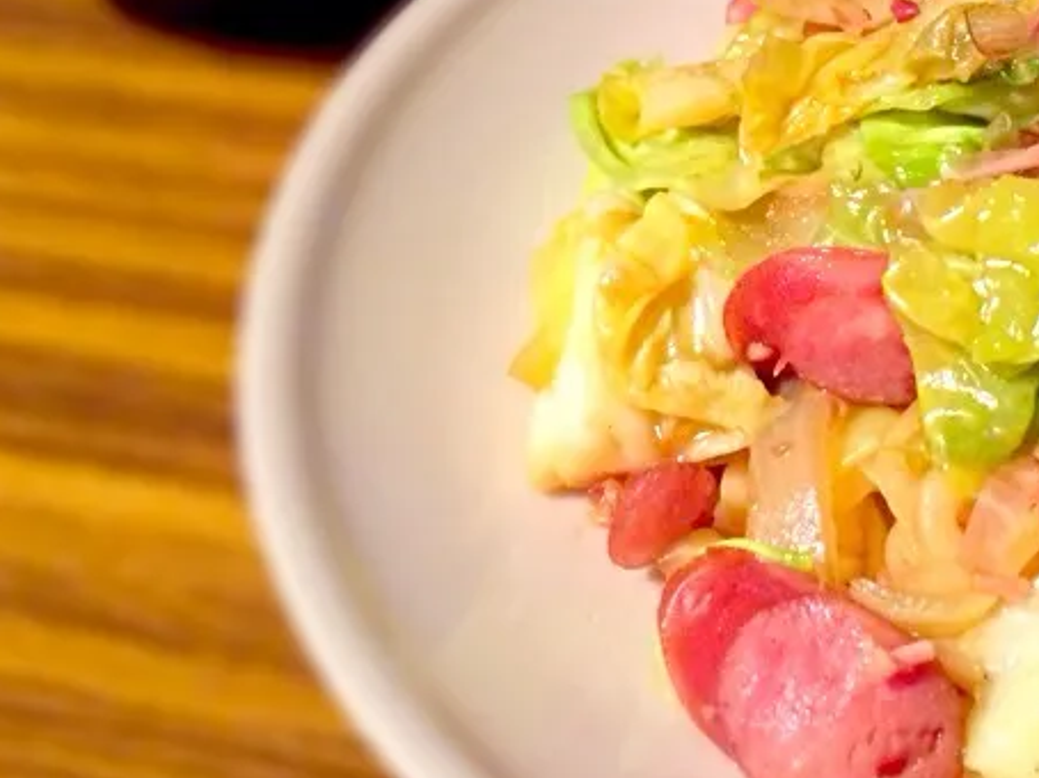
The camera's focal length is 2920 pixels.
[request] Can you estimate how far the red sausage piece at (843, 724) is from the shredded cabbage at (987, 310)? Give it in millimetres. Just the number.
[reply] 49
